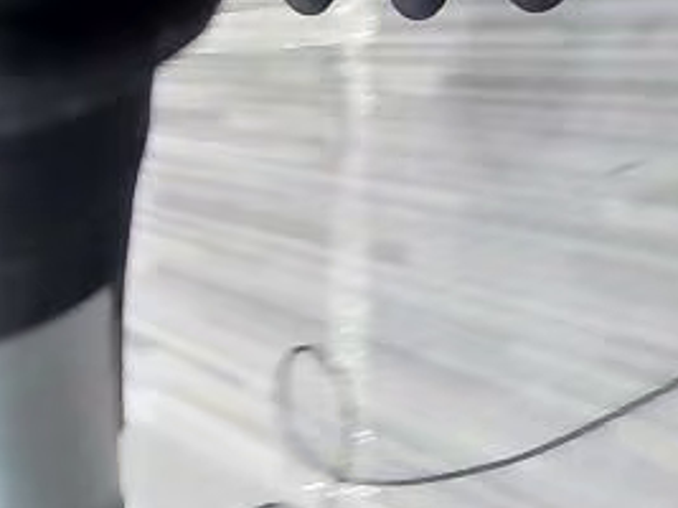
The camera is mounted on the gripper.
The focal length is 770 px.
In this photo, of pixel <184, 240> and pixel <425, 351>, the more distant one is pixel <184, 240>.
Looking at pixel <181, 367> and pixel <265, 212>, what sits nearer the lens is pixel <265, 212>.
Pixel <448, 85> lies at roughly seventy-four centimetres from the camera.
